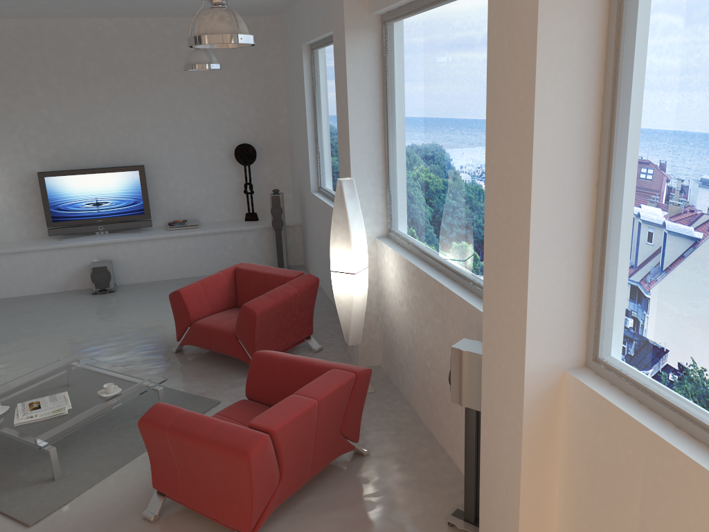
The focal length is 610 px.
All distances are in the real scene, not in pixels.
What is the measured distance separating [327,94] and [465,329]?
13.7ft

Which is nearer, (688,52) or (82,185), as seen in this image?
(688,52)

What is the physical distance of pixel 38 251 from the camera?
8.08 meters

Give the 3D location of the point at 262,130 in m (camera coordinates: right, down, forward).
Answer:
(-1.35, -1.99, 9.04)

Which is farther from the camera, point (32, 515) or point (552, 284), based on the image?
point (32, 515)

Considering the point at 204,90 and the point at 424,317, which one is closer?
the point at 424,317

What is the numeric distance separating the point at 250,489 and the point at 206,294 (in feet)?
10.1

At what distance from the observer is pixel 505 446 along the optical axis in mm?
2922

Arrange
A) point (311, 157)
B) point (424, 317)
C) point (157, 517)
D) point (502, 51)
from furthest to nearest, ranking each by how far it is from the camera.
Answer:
point (311, 157) → point (424, 317) → point (157, 517) → point (502, 51)

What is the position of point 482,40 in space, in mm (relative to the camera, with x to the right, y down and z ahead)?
(705, -1237, 3370)

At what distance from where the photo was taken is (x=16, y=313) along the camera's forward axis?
24.5ft

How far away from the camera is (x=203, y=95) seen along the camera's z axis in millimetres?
8697

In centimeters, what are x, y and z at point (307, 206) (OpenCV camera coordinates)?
(-63, -81, 826)

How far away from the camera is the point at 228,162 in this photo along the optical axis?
9.02 meters

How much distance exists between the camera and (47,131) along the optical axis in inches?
326

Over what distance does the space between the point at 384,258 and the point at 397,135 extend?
3.32 feet

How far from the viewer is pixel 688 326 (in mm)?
2168

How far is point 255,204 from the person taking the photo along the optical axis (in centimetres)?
928

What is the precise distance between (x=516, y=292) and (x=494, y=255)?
0.23 m

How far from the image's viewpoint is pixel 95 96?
833 centimetres

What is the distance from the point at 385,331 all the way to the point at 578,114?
323 cm

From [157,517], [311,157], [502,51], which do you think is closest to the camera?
[502,51]

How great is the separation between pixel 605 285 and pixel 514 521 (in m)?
1.22
